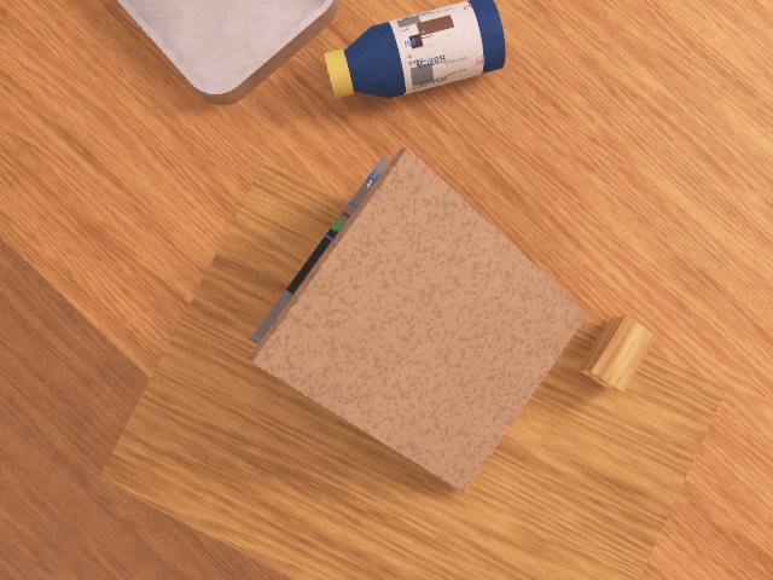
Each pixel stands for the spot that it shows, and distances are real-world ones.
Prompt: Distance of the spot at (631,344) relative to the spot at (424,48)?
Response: 232 mm

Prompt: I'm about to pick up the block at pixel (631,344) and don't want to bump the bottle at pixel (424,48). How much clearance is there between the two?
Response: 185 mm

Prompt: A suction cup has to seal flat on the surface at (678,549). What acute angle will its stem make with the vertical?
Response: 0°

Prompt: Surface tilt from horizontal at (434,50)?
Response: 24°

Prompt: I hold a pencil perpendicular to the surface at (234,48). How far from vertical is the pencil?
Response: 0°

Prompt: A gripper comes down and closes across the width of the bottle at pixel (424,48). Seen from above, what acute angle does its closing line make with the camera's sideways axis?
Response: 74°

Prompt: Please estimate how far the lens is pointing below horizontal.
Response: 86°

